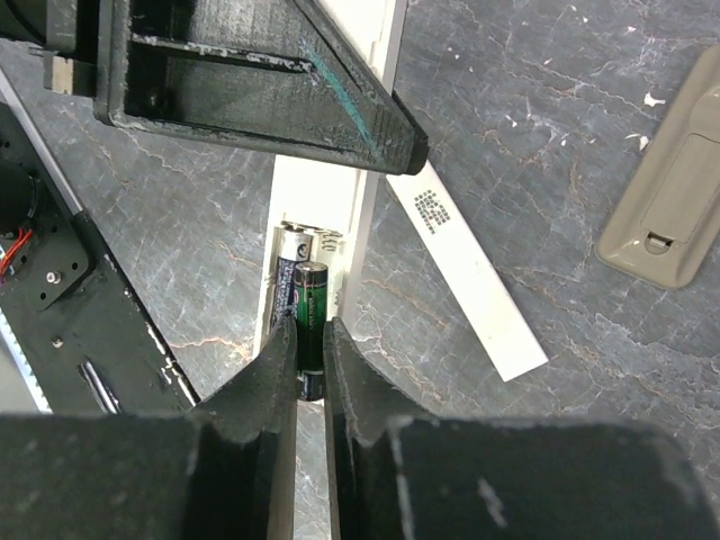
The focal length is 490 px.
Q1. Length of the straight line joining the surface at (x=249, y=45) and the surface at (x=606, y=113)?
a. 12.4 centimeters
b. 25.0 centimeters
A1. b.

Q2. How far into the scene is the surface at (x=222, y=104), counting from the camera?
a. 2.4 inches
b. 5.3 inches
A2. b.

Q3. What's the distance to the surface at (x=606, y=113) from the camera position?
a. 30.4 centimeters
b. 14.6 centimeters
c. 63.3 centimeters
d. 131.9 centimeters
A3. a.

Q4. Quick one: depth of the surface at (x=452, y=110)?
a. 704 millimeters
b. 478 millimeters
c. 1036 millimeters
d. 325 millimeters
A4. d.

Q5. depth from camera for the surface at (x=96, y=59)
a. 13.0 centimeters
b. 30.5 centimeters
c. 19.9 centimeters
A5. a.

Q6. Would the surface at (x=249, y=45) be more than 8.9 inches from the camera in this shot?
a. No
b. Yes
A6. a.

